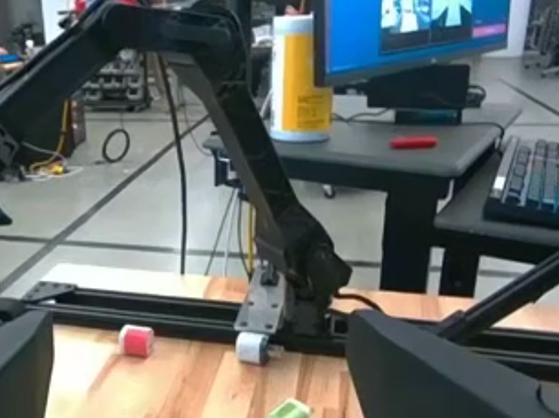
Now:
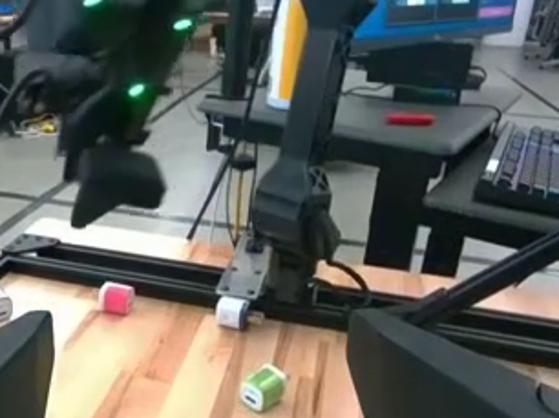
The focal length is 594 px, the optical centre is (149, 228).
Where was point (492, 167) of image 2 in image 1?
[499, 184]
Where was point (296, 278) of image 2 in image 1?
[313, 309]
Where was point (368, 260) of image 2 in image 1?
[383, 285]
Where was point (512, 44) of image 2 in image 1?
[511, 55]
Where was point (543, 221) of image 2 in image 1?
[556, 236]
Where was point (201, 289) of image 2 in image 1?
[220, 326]
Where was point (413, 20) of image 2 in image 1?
[408, 46]
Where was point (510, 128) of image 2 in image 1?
[515, 143]
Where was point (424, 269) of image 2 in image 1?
[442, 291]
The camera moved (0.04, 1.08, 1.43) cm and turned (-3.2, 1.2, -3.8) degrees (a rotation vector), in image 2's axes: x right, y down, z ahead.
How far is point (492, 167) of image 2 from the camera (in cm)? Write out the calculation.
In image 1: (499, 184)
Lens distortion: small
Corrected for the turn = (499, 184) rotated by (3.2, -1.2, 3.8) degrees = (487, 174)
Parallax in y = 174 − 167 = 7 px, too small to triangulate
Depth ≈ 91.7 cm
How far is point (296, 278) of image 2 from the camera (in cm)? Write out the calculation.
In image 1: (313, 309)
Lens distortion: small
Corrected for the turn = (313, 309) rotated by (3.2, -1.2, 3.8) degrees = (294, 285)
Parallax in y = 285 − 278 = 7 px, too small to triangulate
Depth ≈ 68.1 cm
